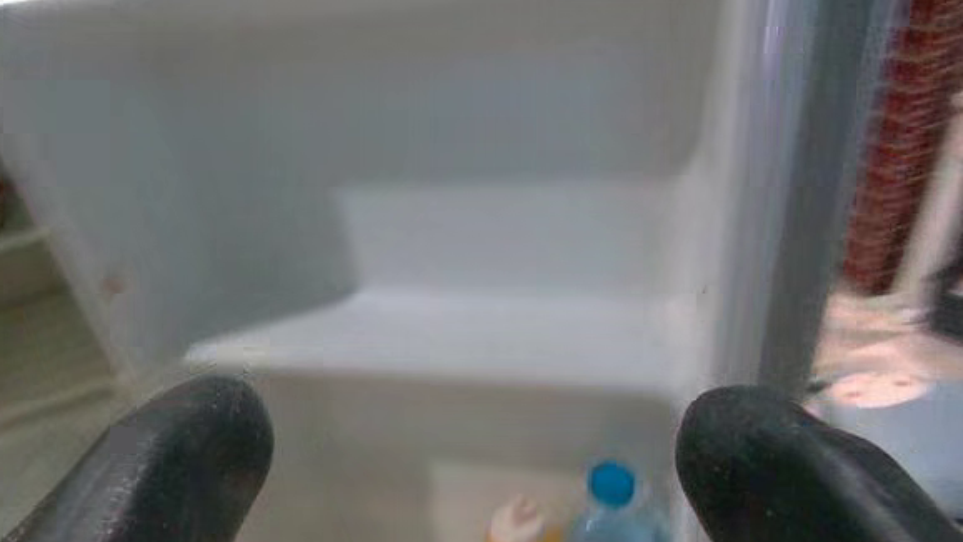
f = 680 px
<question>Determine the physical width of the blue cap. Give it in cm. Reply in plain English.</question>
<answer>2.8 cm, roughly.</answer>
